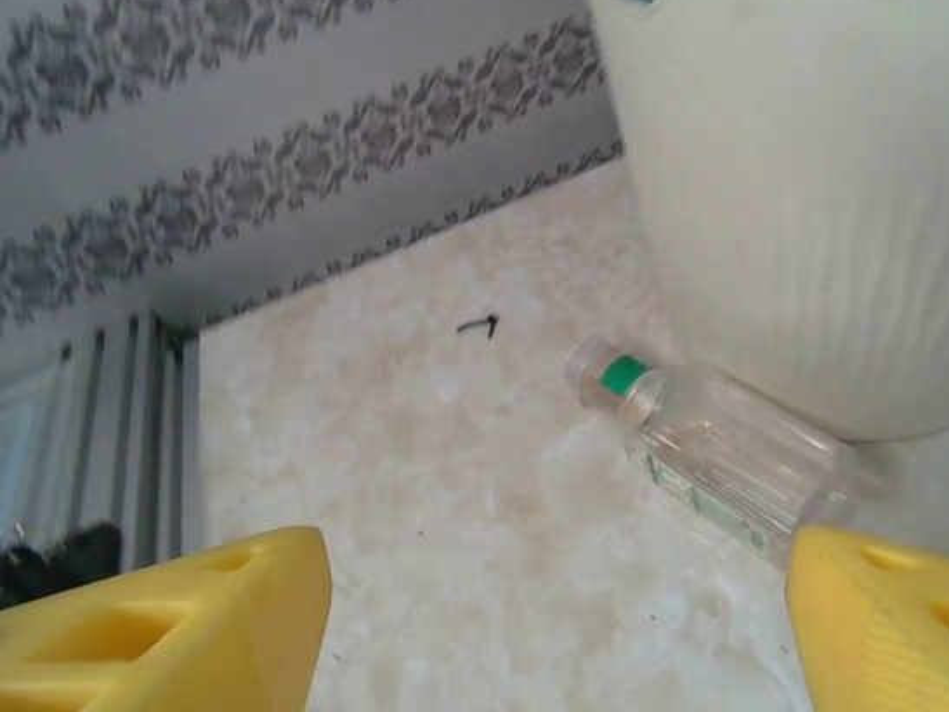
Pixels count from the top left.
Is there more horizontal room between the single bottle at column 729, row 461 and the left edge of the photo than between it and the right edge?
Yes.
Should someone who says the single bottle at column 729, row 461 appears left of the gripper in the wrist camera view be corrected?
Yes.
